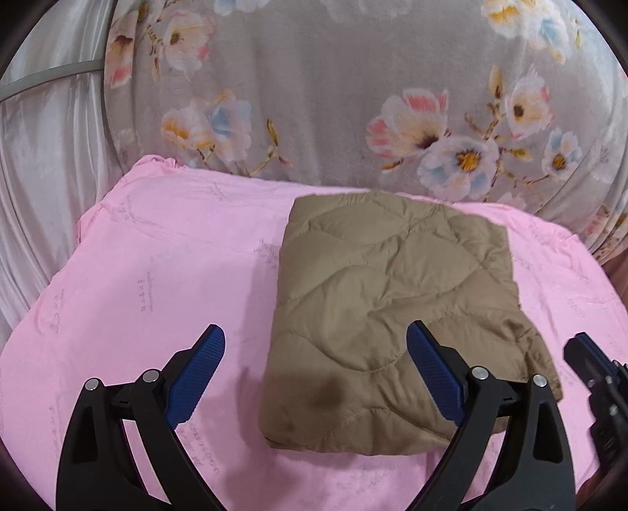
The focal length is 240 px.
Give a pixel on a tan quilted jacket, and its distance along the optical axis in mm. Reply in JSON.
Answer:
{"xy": [389, 315], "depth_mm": 184}

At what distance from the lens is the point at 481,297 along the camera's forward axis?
0.184 metres

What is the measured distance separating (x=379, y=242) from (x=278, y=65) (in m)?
0.404

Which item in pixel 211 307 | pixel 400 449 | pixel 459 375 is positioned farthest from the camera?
pixel 211 307

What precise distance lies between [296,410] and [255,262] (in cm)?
26.3

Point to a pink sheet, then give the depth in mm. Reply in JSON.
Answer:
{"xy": [157, 275], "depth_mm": 322}

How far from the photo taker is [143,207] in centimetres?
40.0

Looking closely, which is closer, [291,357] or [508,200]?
[291,357]

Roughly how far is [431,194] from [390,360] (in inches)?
19.97

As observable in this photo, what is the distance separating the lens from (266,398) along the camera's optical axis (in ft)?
0.520

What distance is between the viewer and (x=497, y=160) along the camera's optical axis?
1.393 ft

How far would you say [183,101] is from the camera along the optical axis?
42.8 centimetres

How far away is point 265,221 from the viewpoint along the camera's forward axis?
446mm

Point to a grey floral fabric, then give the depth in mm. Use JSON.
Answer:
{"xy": [334, 98], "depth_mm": 407}

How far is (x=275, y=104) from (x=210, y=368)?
0.498 m

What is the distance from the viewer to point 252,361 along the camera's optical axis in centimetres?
24.5

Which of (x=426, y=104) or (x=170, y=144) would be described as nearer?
(x=426, y=104)

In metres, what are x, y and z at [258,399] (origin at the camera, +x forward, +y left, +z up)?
(0.209, 0.057, -0.147)

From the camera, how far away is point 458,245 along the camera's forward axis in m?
0.228

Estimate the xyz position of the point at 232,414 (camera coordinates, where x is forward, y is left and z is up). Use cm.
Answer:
(19.3, 8.2, -16.0)
